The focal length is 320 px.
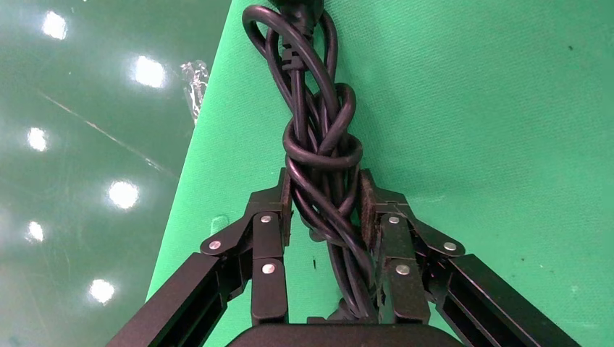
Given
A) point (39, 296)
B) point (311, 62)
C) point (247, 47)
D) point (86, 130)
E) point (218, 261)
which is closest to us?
point (218, 261)

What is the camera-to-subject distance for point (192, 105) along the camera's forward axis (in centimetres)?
21.2

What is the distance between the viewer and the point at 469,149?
0.149m

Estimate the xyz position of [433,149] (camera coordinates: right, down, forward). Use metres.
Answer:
(0.062, -0.014, 0.155)

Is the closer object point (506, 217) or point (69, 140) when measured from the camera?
point (506, 217)

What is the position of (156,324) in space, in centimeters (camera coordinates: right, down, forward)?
(-3.8, 3.7, 7.8)

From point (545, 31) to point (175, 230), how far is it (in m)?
0.248

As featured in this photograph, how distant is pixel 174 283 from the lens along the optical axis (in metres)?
0.091

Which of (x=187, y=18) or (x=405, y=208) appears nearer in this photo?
(x=405, y=208)

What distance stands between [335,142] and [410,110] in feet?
0.143

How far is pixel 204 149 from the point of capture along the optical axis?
21.3cm

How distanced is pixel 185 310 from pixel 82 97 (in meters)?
0.252

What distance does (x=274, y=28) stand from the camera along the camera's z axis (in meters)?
0.140

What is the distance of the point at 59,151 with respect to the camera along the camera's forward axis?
0.287 m

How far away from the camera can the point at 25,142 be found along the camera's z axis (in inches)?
12.02

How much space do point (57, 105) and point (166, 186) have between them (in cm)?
13.9

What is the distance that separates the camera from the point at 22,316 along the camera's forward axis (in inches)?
14.77

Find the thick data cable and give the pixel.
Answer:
(318,144)
